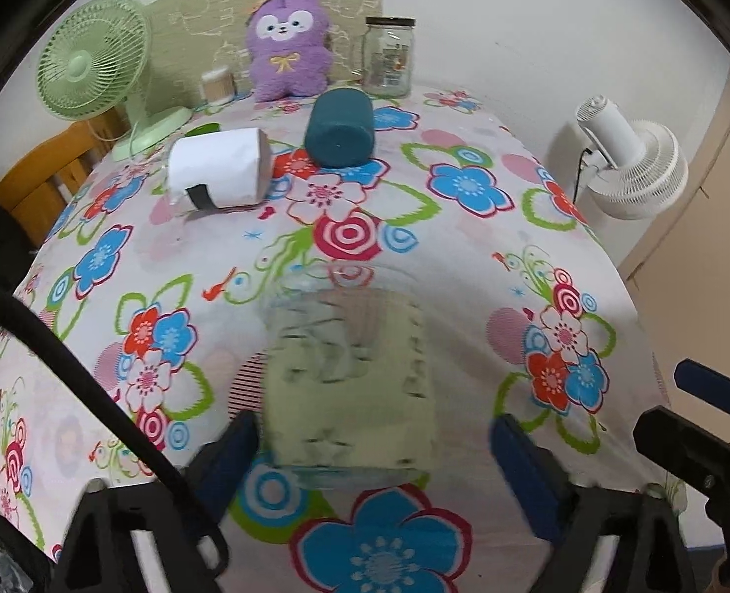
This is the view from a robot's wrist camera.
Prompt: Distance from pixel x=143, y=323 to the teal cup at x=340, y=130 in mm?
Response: The distance is about 222 mm.

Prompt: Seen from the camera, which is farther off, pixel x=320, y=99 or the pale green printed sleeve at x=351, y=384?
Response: That would be pixel x=320, y=99.

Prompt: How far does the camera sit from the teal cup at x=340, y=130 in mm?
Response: Roughly 239 mm.

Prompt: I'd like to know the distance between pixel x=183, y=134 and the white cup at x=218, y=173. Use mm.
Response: That's roughly 309 mm.

